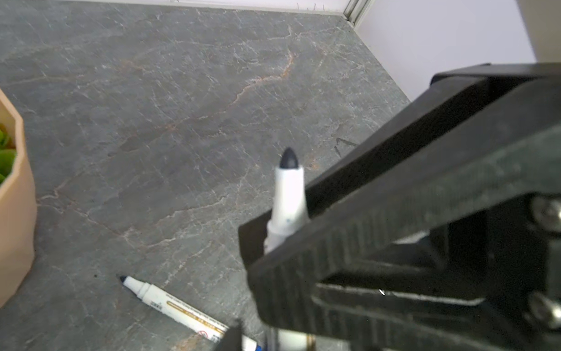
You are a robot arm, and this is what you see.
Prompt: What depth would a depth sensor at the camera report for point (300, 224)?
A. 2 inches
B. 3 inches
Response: B. 3 inches

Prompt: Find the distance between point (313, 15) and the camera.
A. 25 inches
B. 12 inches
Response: A. 25 inches

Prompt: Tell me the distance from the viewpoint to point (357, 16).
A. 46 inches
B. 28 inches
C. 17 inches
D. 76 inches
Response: B. 28 inches

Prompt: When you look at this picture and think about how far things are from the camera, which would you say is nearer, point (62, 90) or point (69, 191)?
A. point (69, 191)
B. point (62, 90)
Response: A. point (69, 191)

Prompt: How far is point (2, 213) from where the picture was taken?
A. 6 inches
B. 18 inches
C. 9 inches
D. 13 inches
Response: A. 6 inches

